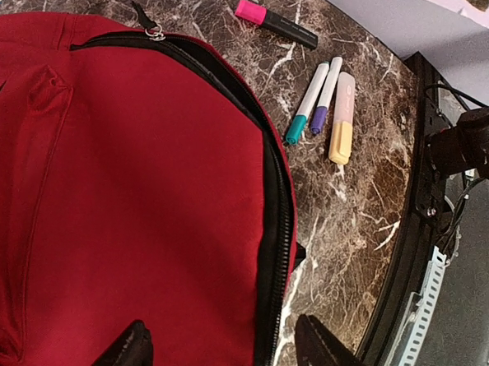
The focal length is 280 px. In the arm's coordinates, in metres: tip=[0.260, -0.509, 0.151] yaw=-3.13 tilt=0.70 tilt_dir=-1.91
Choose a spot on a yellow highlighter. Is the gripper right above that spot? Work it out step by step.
Yellow highlighter: at (339, 152)
Where the gripper would land: (209, 317)
Gap right in the image ≈ 0.155 m
Gap up in the image ≈ 0.121 m
Image right, in the arm's axes = (cos(yaw), sin(yaw)) = (cos(-3.13), sin(-3.13)) = (-1.000, -0.012)
Image up, in the arm's axes = (-sin(yaw), cos(yaw)) = (0.012, -1.000)
Move = gap right × image right + gap up × image up = 0.155 × (-1.000, -0.012) + 0.121 × (0.012, -1.000) = (-0.154, -0.123) m
Target = tip + move = (0.260, -0.509) + (-0.154, -0.123) = (0.106, -0.632) m
Distance to move = √((-0.154)² + (-0.123)²) = 0.197 m
Lined up (within 0.02 m)? 0.197 ≥ 0.02, so no
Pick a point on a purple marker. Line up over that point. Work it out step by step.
Purple marker: at (319, 116)
Where the gripper would land: (209, 317)
Gap right in the image ≈ 0.140 m
Gap up in the image ≈ 0.161 m
Image right, in the arm's axes = (cos(yaw), sin(yaw)) = (cos(-3.13), sin(-3.13)) = (-1.000, -0.012)
Image up, in the arm's axes = (-sin(yaw), cos(yaw)) = (0.012, -1.000)
Move = gap right × image right + gap up × image up = 0.140 × (-1.000, -0.012) + 0.161 × (0.012, -1.000) = (-0.138, -0.163) m
Target = tip + move = (0.260, -0.509) + (-0.138, -0.163) = (0.122, -0.672) m
Distance to move = √((-0.138)² + (-0.163)²) = 0.214 m
Lined up before moving (within 0.02 m)? 0.214 ≥ 0.02, so no
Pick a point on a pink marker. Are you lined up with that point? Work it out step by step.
Pink marker: at (252, 12)
Where the gripper would land: (209, 317)
Gap right in the image ≈ 0.069 m
Gap up in the image ≈ 0.282 m
Image right, in the arm's axes = (cos(yaw), sin(yaw)) = (cos(-3.13), sin(-3.13)) = (-1.000, -0.012)
Image up, in the arm's axes = (-sin(yaw), cos(yaw)) = (0.012, -1.000)
Move = gap right × image right + gap up × image up = 0.069 × (-1.000, -0.012) + 0.282 × (0.012, -1.000) = (-0.066, -0.283) m
Target = tip + move = (0.260, -0.509) + (-0.066, -0.283) = (0.194, -0.792) m
Distance to move = √((-0.066)² + (-0.283)²) = 0.291 m
Lined up (within 0.02 m)? 0.291 ≥ 0.02, so no
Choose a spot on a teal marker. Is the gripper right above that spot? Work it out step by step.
Teal marker: at (305, 109)
Where the gripper would land: (209, 317)
Gap right in the image ≈ 0.124 m
Gap up in the image ≈ 0.168 m
Image right, in the arm's axes = (cos(yaw), sin(yaw)) = (cos(-3.13), sin(-3.13)) = (-1.000, -0.012)
Image up, in the arm's axes = (-sin(yaw), cos(yaw)) = (0.012, -1.000)
Move = gap right × image right + gap up × image up = 0.124 × (-1.000, -0.012) + 0.168 × (0.012, -1.000) = (-0.122, -0.169) m
Target = tip + move = (0.260, -0.509) + (-0.122, -0.169) = (0.138, -0.678) m
Distance to move = √((-0.122)² + (-0.169)²) = 0.208 m
Lined up (within 0.02 m)? 0.208 ≥ 0.02, so no
